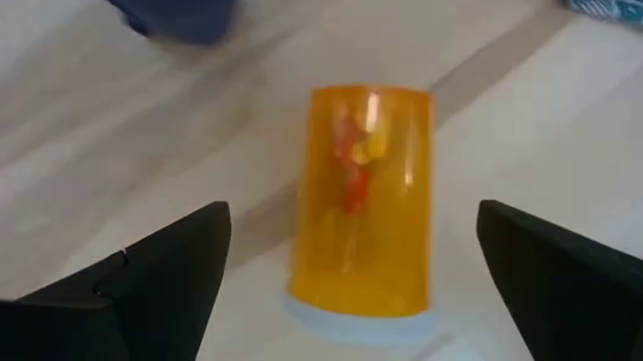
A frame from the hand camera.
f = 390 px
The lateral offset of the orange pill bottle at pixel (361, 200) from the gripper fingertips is 0.2 cm right.
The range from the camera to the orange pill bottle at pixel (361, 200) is 12.8 cm.
